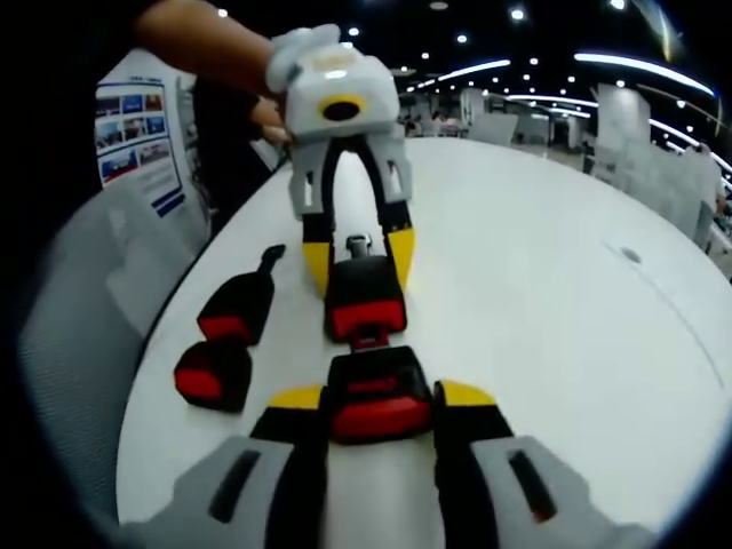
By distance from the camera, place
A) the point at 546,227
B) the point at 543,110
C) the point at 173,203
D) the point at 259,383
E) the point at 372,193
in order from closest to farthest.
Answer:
1. the point at 259,383
2. the point at 546,227
3. the point at 372,193
4. the point at 173,203
5. the point at 543,110

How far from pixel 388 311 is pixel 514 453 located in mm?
107

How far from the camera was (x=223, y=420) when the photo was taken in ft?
0.36

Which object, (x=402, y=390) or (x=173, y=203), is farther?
(x=173, y=203)

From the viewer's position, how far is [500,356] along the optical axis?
0.440ft

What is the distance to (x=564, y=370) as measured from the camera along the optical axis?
0.372 feet

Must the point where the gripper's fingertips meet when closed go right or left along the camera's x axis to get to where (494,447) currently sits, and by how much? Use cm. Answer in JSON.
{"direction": "right", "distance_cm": 3.1}

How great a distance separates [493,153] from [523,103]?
17.754 ft

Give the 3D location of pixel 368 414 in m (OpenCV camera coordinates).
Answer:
(-0.002, 0.056, 0.090)

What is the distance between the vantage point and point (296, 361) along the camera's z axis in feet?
0.49

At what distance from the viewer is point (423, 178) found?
473 millimetres

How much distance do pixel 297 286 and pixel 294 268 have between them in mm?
35

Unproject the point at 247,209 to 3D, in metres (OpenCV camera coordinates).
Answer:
(-0.274, -0.155, 0.459)

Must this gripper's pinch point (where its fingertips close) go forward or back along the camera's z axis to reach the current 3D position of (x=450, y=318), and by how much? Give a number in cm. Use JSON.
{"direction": "forward", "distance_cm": 4.0}

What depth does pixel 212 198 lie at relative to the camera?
0.85 m

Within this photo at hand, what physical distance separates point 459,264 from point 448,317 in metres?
0.07

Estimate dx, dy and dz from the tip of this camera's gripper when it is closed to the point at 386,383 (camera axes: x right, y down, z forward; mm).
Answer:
(2, -15, -22)

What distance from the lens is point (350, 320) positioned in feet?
0.47

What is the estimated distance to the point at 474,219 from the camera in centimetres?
29.4

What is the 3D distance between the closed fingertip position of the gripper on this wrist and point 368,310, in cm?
4.8

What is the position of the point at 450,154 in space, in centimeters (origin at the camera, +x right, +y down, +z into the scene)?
(26.9, -44.6, 74.1)

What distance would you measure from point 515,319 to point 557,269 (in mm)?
100

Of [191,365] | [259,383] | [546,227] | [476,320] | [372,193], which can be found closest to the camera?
[191,365]

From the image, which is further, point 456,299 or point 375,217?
point 375,217

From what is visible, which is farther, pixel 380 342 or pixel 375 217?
pixel 375 217

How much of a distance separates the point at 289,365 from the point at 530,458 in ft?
0.47

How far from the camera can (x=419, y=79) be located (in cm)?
441.6
